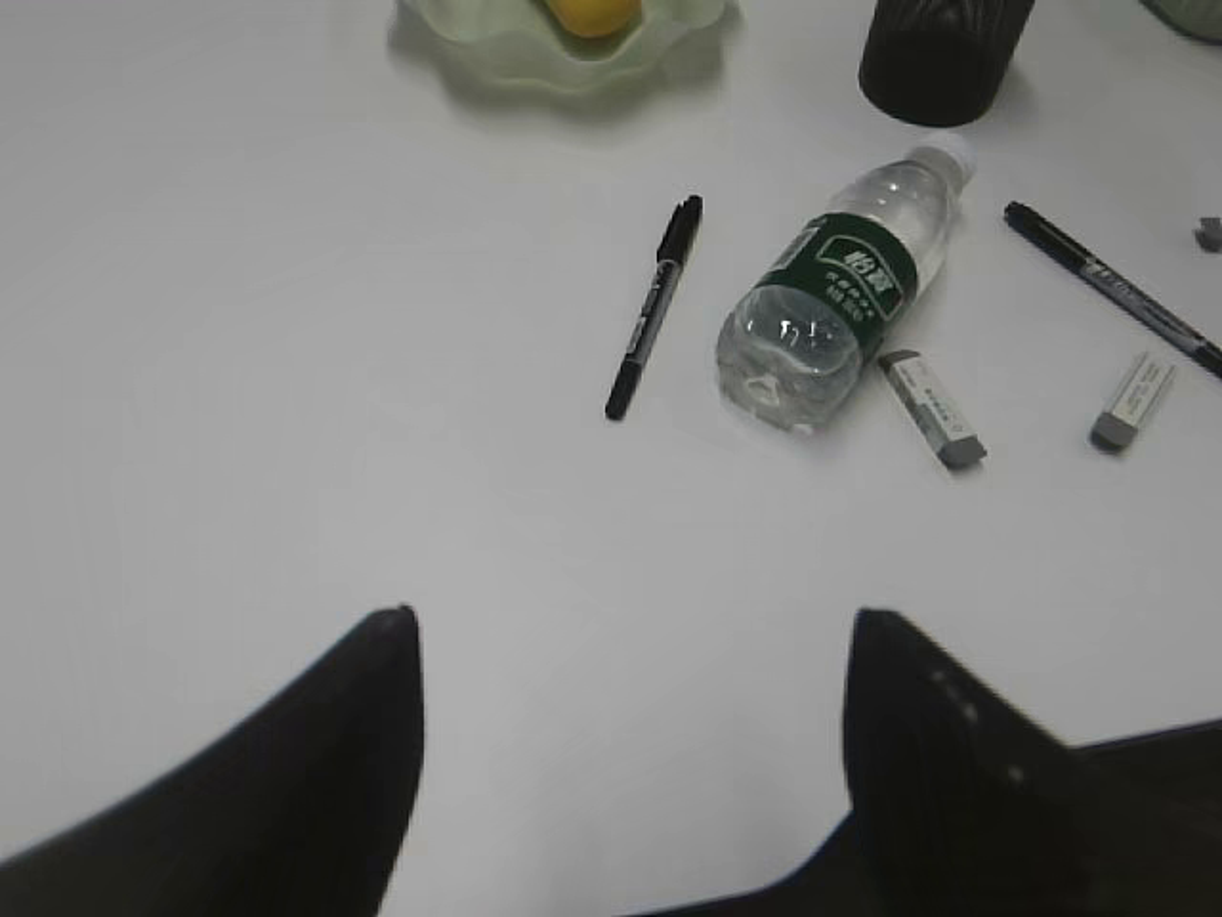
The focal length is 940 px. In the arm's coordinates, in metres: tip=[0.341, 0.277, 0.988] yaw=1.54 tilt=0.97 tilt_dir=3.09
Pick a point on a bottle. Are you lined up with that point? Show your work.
Bottle: at (795, 344)
Going straight down, the gripper lands at: (594, 914)
Offset right in the picture ≈ 0.075 m
Offset up in the picture ≈ 0.199 m
Picture right, in the arm's axes = (cos(yaw), sin(yaw)) = (cos(1.54), sin(1.54)) = (0.031, 1.000)
Picture up, in the arm's axes = (-sin(yaw), cos(yaw)) = (-1.000, 0.031)
Move = offset right · picture right + offset up · picture up = 0.075 · (0.031, 1.000) + 0.199 · (-1.000, 0.031) = (-0.197, 0.081) m
New position = tip + move = (0.341, 0.277) + (-0.197, 0.081) = (0.144, 0.358) m
Distance to move = √((-0.197)² + 0.081²) = 0.213 m
Lined up (within 0.02 m)? 0.213 ≥ 0.02, so no
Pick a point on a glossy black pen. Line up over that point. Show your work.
Glossy black pen: at (684, 220)
Going straight down, the gripper lands at: (594, 914)
Offset right in the picture ≈ 0.037 m
Offset up in the picture ≈ 0.305 m
Picture right, in the arm's axes = (cos(yaw), sin(yaw)) = (cos(1.54), sin(1.54)) = (0.031, 1.000)
Picture up, in the arm's axes = (-sin(yaw), cos(yaw)) = (-1.000, 0.031)
Move = offset right · picture right + offset up · picture up = 0.037 · (0.031, 1.000) + 0.305 · (-1.000, 0.031) = (-0.304, 0.046) m
New position = tip + move = (0.341, 0.277) + (-0.304, 0.046) = (0.037, 0.323) m
Distance to move = √((-0.304)² + 0.046²) = 0.307 m
Lined up before moving (within 0.02 m)? 0.307 ≥ 0.02, so no
